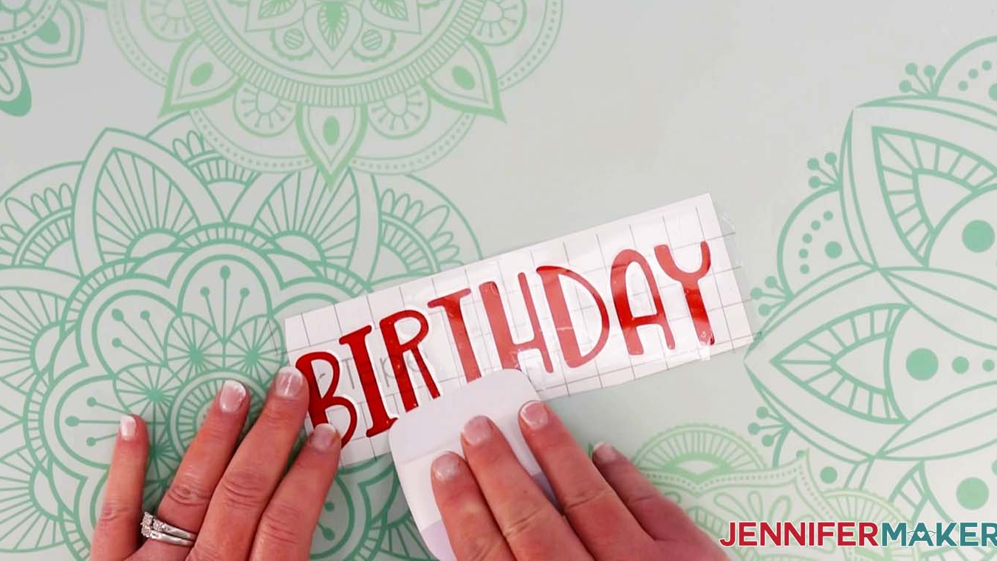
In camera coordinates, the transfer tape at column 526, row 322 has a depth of 38.7 cm.
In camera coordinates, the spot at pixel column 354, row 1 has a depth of 39.6 cm.
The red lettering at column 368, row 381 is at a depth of 38.9 cm.
